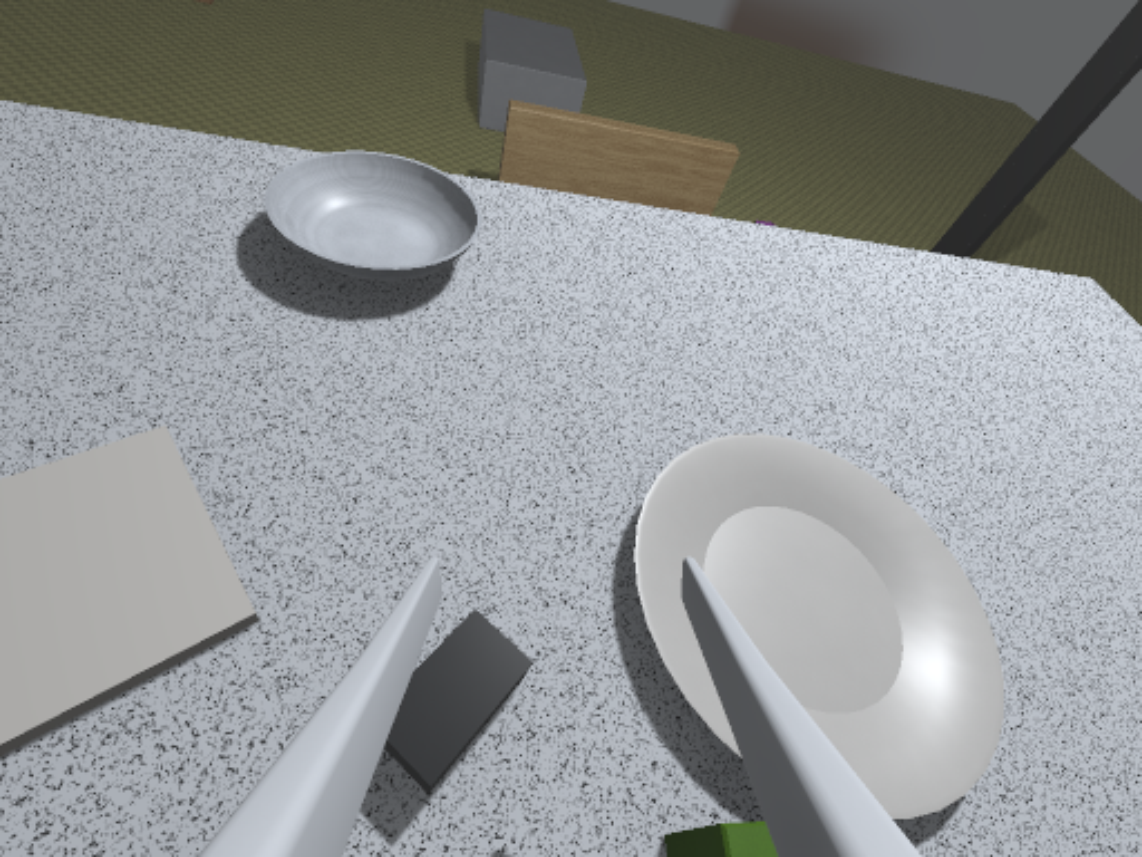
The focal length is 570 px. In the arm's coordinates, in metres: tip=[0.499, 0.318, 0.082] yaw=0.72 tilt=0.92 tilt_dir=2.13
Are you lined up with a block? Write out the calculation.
Block: at (453, 699)
Spot straight below the gripper: (517, 662)
Offset right in the picture ≈ -0.027 m
Offset up in the picture ≈ -0.022 m
Picture right, in the arm's axes = (cos(yaw), sin(yaw)) = (cos(0.72), sin(0.72)) = (0.752, 0.659)
Picture up, in the arm's axes = (-sin(yaw), cos(yaw)) = (-0.659, 0.752)
Move = offset right × picture right + offset up × picture up = -0.027 × (0.752, 0.659) + (-0.022) × (-0.659, 0.752) = (-0.006, -0.034) m
New position = tip + move = (0.499, 0.318) + (-0.006, -0.034) = (0.493, 0.284) m
Length of the move = √((-0.006)² + (-0.034)²) = 0.035 m
Lined up (within 0.02 m)? 0.035 ≥ 0.02, so no
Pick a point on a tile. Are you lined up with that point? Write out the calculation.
Tile: at (105, 581)
Spot straight below the gripper: (517, 662)
Offset right in the picture ≈ -0.164 m
Offset up in the picture ≈ 0.018 m
Picture right, in the arm's axes = (cos(yaw), sin(yaw)) = (cos(0.72), sin(0.72)) = (0.752, 0.659)
Picture up, in the arm's axes = (-sin(yaw), cos(yaw)) = (-0.659, 0.752)
Move = offset right × picture right + offset up × picture up = -0.164 × (0.752, 0.659) + 0.018 × (-0.659, 0.752) = (-0.135, -0.095) m
New position = tip + move = (0.499, 0.318) + (-0.135, -0.095) = (0.364, 0.223) m
Length of the move = √((-0.135)² + (-0.095)²) = 0.165 m
Lined up (within 0.02 m)? 0.165 ≥ 0.02, so no
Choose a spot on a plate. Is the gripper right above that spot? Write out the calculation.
Plate: at (828, 610)
Spot straight below the gripper: (517, 662)
Offset right in the picture ≈ 0.159 m
Offset up in the picture ≈ 0.035 m
Picture right, in the arm's axes = (cos(yaw), sin(yaw)) = (cos(0.72), sin(0.72)) = (0.752, 0.659)
Picture up, in the arm's axes = (-sin(yaw), cos(yaw)) = (-0.659, 0.752)
Move = offset right × picture right + offset up × picture up = 0.159 × (0.752, 0.659) + 0.035 × (-0.659, 0.752) = (0.097, 0.131) m
New position = tip + move = (0.499, 0.318) + (0.097, 0.131) = (0.596, 0.449) m
Length of the move = √(0.097² + 0.131²) = 0.163 m
Lined up (within 0.02 m)? 0.163 ≥ 0.02, so no
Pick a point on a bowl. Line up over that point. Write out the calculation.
Bowl: at (373, 215)
Spot straight below the gripper: (517, 662)
Offset right in the picture ≈ -0.122 m
Offset up in the picture ≈ 0.300 m
Picture right, in the arm's axes = (cos(yaw), sin(yaw)) = (cos(0.72), sin(0.72)) = (0.752, 0.659)
Picture up, in the arm's axes = (-sin(yaw), cos(yaw)) = (-0.659, 0.752)
Move = offset right × picture right + offset up × picture up = -0.122 × (0.752, 0.659) + 0.300 × (-0.659, 0.752) = (-0.289, 0.145) m
New position = tip + move = (0.499, 0.318) + (-0.289, 0.145) = (0.210, 0.463) m
Length of the move = √((-0.289)² + 0.145²) = 0.323 m
Lined up before the move (within 0.02 m)? 0.323 ≥ 0.02, so no
